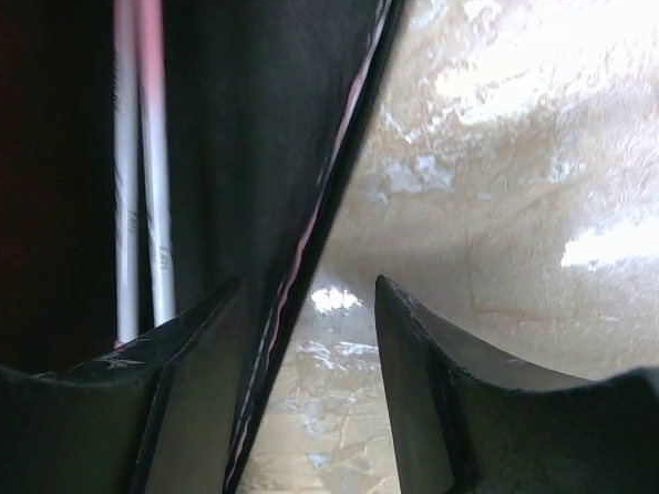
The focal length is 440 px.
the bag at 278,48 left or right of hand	Left
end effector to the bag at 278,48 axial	2.5 inches
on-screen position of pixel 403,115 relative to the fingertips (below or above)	Above
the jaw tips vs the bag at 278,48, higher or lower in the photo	Lower
